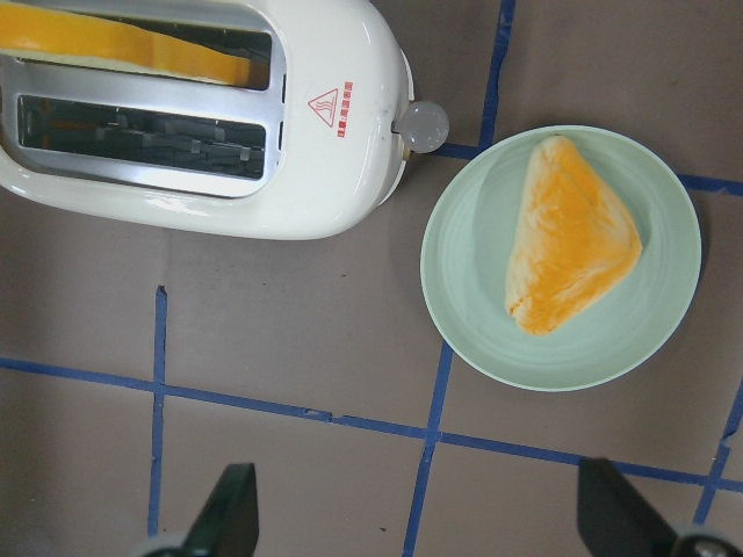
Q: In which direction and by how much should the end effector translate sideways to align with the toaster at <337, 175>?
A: From here, 30 mm to the left.
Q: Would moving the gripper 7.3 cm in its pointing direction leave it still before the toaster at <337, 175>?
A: yes
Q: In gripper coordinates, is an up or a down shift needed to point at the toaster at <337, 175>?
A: It's up.
